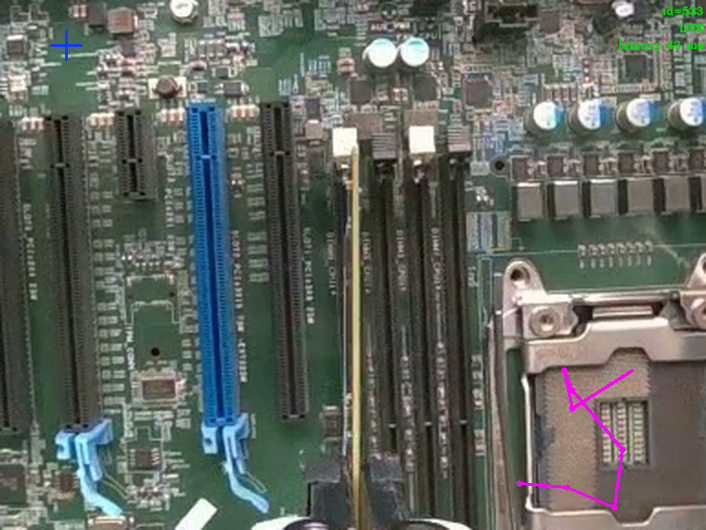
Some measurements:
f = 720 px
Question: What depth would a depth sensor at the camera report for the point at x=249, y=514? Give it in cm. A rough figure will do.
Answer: 21cm.

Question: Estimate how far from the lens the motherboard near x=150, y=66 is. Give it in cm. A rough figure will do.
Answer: 20cm.

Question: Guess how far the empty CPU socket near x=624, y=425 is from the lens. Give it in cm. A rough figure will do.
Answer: 22cm.

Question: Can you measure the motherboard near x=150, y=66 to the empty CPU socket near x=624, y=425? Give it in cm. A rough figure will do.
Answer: 17cm.

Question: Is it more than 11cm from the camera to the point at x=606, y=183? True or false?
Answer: True.

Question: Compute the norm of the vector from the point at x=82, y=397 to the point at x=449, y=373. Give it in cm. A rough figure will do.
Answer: 10cm.

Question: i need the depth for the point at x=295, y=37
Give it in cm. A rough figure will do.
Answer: 20cm.

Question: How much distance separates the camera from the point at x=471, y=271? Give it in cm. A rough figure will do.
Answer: 21cm.

